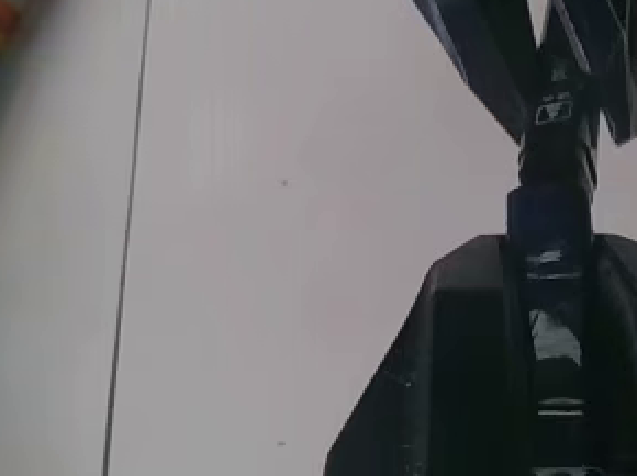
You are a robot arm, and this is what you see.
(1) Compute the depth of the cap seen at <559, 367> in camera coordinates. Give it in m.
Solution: Its depth is about 0.086 metres.
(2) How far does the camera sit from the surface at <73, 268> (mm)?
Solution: It's roughly 313 millimetres from the lens.
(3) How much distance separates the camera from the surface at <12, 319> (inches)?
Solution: The camera is 12.6 inches from the surface at <12, 319>.
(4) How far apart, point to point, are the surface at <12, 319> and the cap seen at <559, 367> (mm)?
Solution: About 267 millimetres, straight-line.
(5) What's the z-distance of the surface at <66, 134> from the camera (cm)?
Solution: The camera is 36.1 centimetres from the surface at <66, 134>.
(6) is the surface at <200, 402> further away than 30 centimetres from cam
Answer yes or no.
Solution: No
